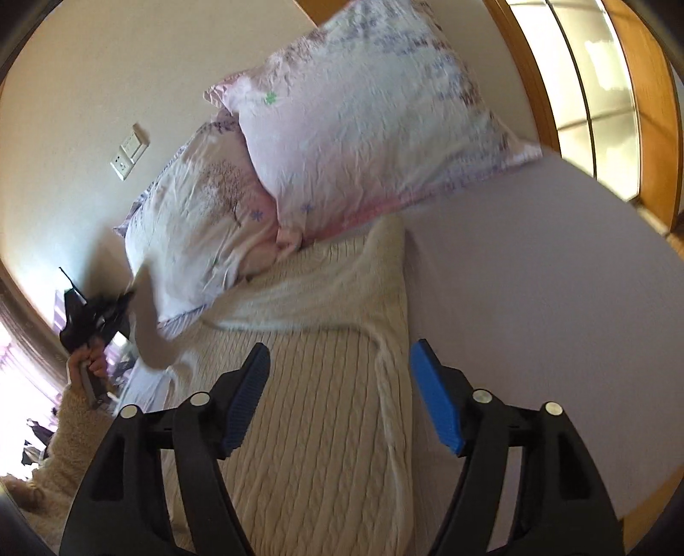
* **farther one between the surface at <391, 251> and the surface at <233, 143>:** the surface at <233, 143>
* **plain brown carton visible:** no
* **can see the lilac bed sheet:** yes
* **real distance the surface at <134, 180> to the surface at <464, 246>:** 83 centimeters
